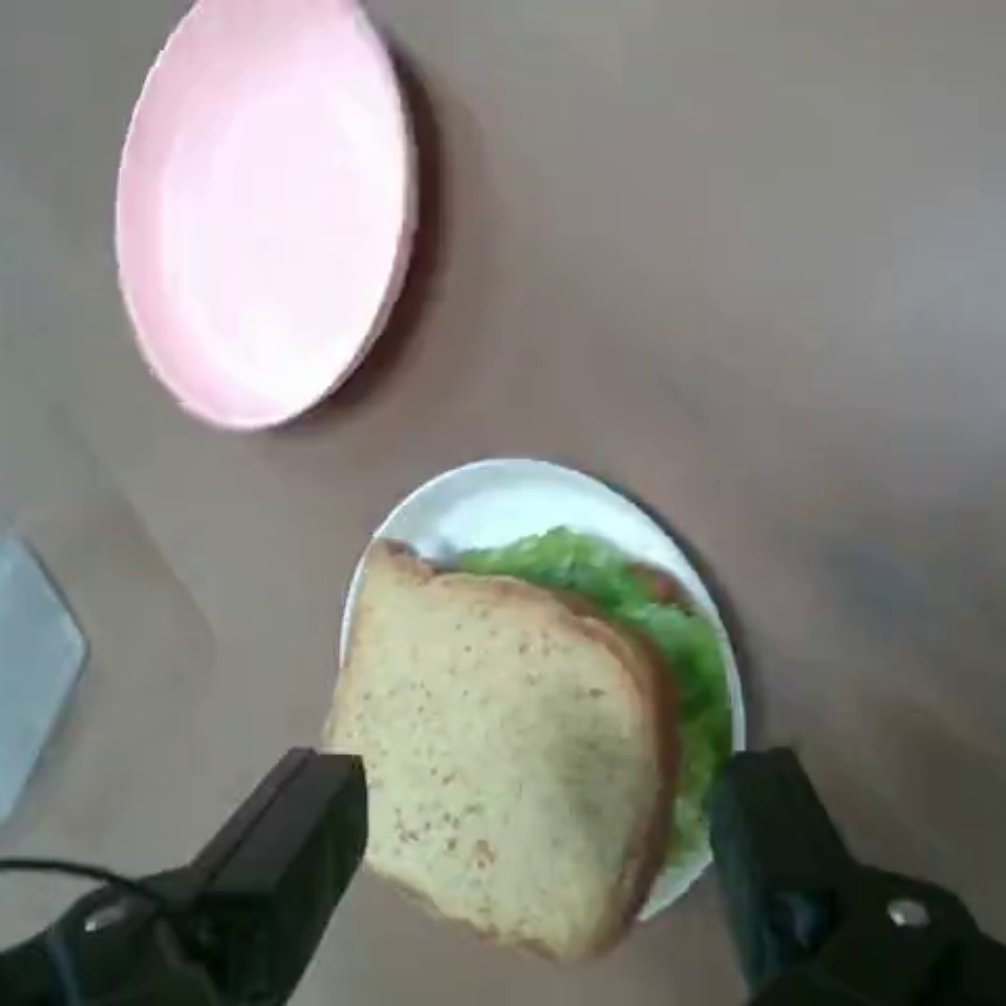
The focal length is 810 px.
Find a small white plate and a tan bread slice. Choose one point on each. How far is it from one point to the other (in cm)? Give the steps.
Small white plate: at (485, 504), depth ≈ 32.7 cm
Tan bread slice: at (512, 724), depth ≈ 25.4 cm
Gap in the image plane ≈ 7.2 cm
Depth gap = 32.7 - 25.4 = 7.3 cm
Straight-line distance = sqrt(gap in the image plane^2 + depth gap^2) = sqrt(7.2^2 + 7.3^2) = 10.3 cm
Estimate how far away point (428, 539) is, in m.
0.342
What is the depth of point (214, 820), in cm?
45.1
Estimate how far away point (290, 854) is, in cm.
10.5
